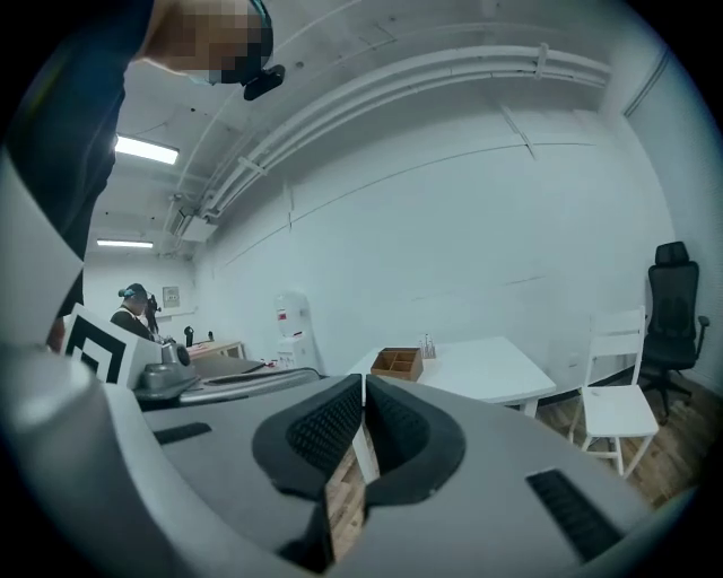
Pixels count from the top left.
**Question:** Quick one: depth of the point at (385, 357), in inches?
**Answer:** Around 32.3 in

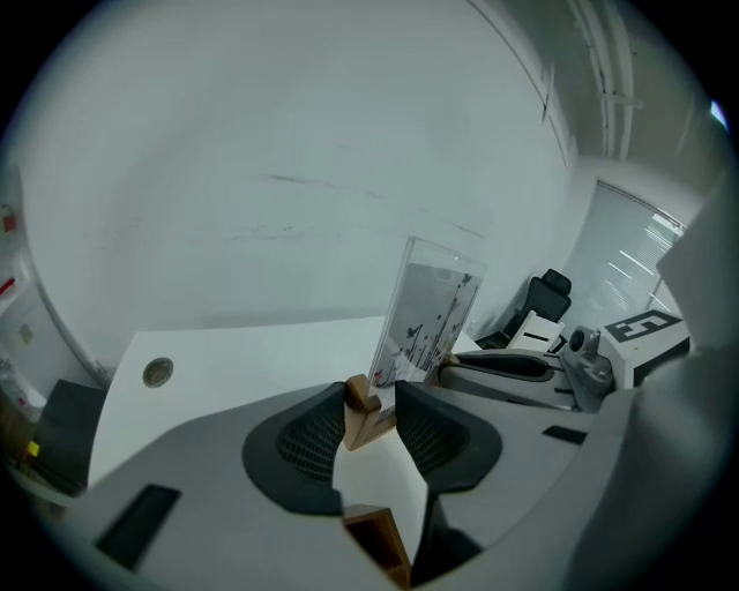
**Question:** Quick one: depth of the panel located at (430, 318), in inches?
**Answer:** Around 3.7 in

